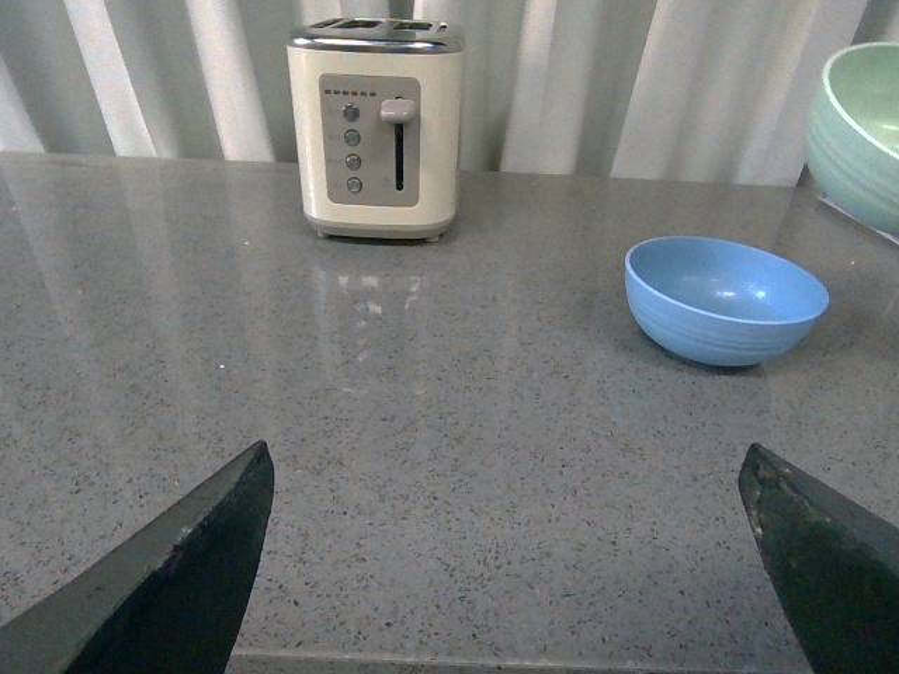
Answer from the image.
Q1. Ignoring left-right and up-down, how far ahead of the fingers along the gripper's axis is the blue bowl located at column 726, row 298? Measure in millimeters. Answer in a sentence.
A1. Only counting the approach direction, the blue bowl located at column 726, row 298 is forward of the fingertip plane by 322 millimeters.

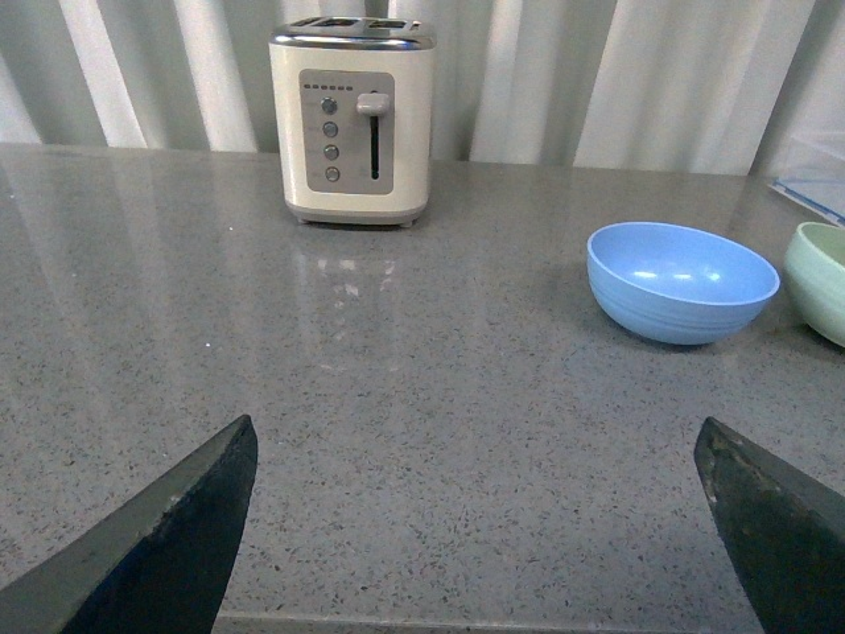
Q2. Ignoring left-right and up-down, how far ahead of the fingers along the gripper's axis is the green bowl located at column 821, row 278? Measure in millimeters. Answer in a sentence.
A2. Only counting the approach direction, the green bowl located at column 821, row 278 is forward of the fingertip plane by 255 millimeters.

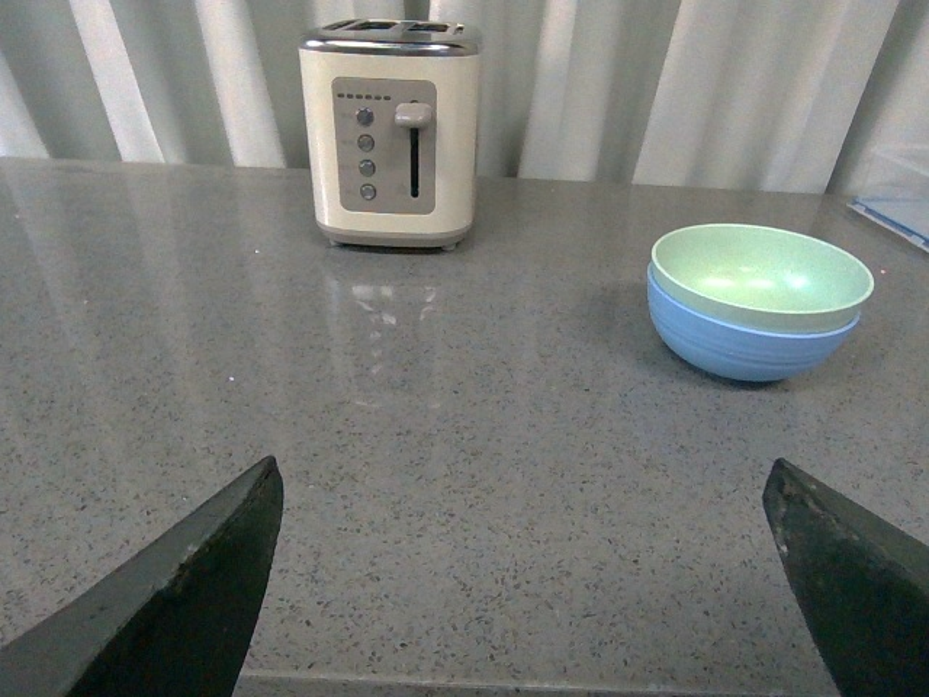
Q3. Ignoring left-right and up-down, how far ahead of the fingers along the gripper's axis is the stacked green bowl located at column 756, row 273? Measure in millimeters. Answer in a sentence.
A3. Only counting the approach direction, the stacked green bowl located at column 756, row 273 is forward of the fingertip plane by 337 millimeters.

